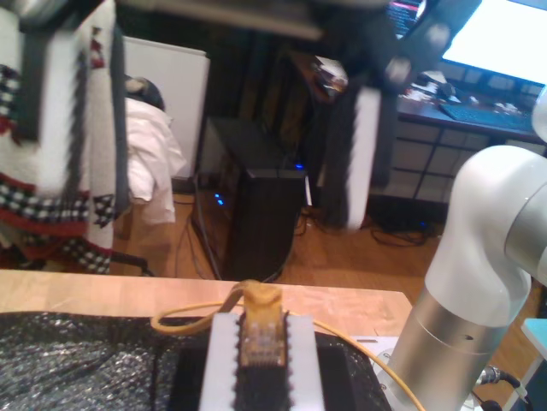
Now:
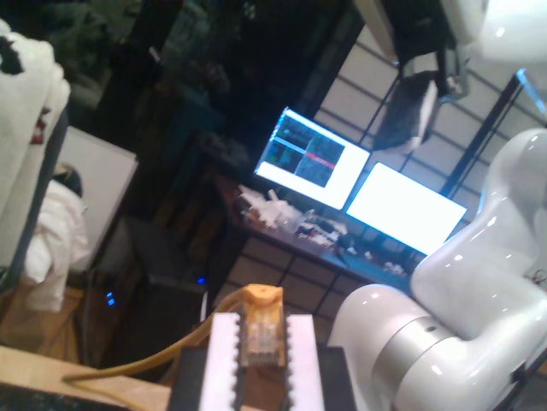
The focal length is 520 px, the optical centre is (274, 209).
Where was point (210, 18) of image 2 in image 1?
out of view
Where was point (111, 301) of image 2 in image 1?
[220, 201]
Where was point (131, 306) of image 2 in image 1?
[238, 204]
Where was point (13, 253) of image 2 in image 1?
[114, 179]
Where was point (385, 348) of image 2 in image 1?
[517, 219]
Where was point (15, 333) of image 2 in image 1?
[144, 246]
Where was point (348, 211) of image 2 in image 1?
[444, 56]
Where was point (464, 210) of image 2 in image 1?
out of view
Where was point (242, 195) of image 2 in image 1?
[321, 67]
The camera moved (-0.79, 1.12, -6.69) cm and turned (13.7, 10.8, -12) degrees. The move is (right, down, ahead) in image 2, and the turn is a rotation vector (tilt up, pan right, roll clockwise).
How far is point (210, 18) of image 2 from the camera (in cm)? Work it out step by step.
Same point in image 1: out of view, so can't triangulate
Estimated depth ≈ 211.9 cm
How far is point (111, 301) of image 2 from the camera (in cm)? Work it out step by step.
Same point in image 1: (220, 201)
Lens distortion: small
Without the rotation = (220, 201) rotated by (-13.7, -10.8, 12) degrees = (105, 306)
Parallax in x = 105 - 111 = -6 px, too small to triangulate
Estimated depth ≈ 181.1 cm
